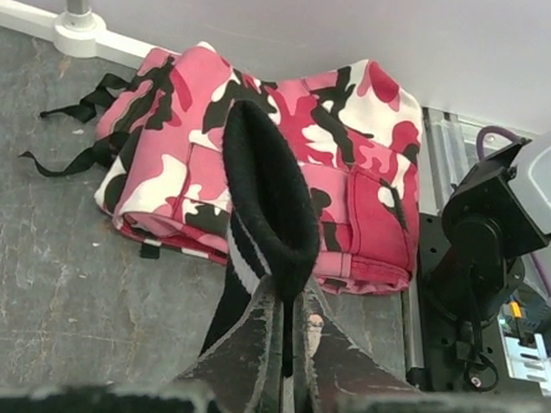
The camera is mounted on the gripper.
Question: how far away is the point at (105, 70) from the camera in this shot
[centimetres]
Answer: 61.5 centimetres

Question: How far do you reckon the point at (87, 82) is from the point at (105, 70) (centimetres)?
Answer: 3.1 centimetres

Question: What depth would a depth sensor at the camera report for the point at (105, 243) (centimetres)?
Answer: 45.1 centimetres

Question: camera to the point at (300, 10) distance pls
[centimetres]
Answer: 62.6 centimetres

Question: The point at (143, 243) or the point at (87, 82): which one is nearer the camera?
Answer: The point at (143, 243)

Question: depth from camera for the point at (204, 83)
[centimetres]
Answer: 55.4 centimetres

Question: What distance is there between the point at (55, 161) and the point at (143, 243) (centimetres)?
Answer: 12.6 centimetres

